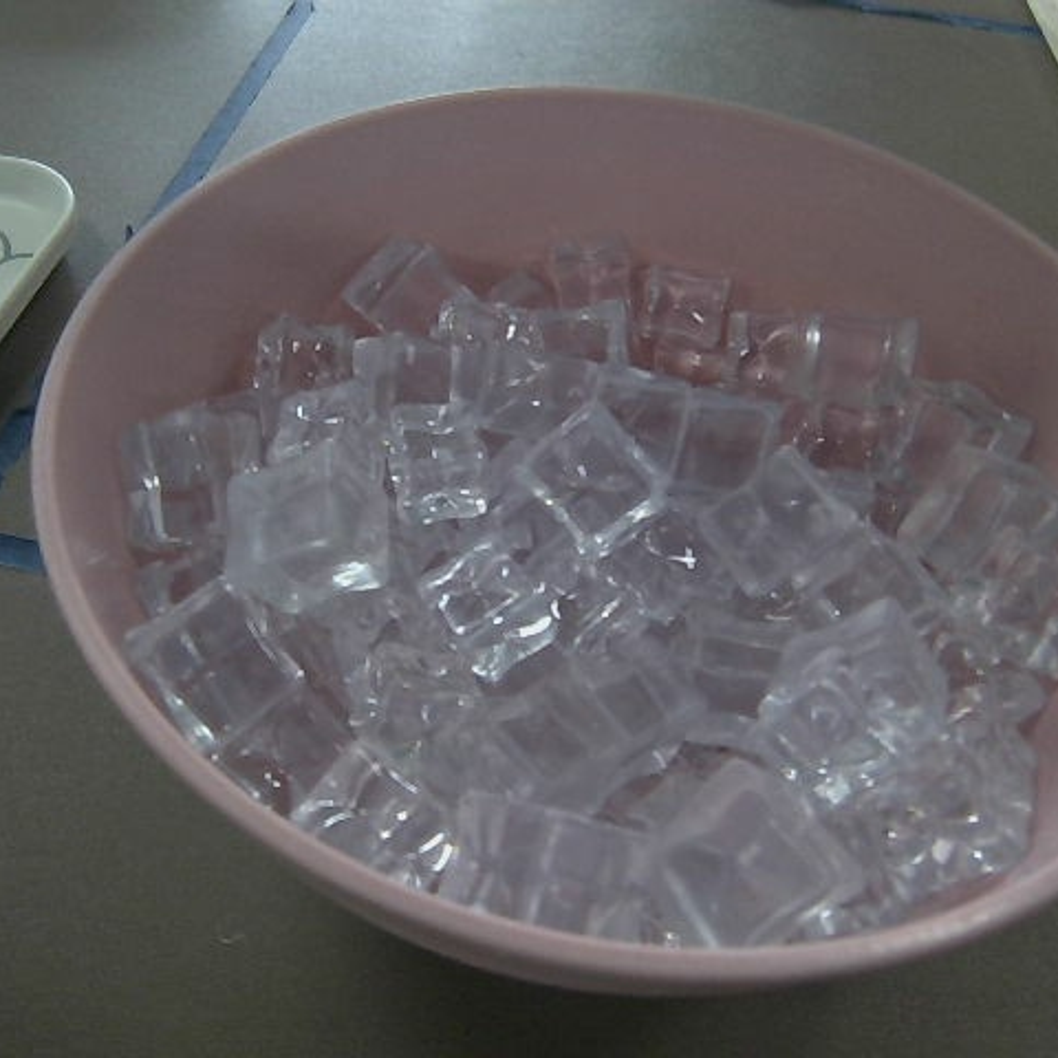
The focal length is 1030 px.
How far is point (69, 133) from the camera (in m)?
0.394
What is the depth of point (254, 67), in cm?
43.1
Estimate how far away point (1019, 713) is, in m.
0.179
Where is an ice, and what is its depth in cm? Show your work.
Location: (309, 545)
Edges: (226, 554), (385, 502)
Apparent size = √((385 − 226)² + (554 − 502)²) = 167 px
Real size ≈ 3.2 cm
Distance from the camera = focal length × real size ÷ apparent size = 1030 × 3.2 ÷ 167 = 19.7 cm
